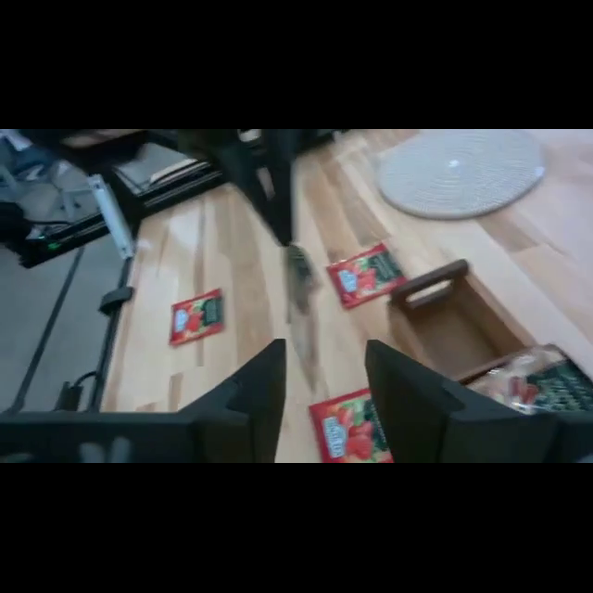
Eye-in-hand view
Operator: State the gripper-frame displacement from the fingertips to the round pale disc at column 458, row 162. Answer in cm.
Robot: 20.4 cm right, 8.6 cm up and 34.2 cm forward, relative to the hand.
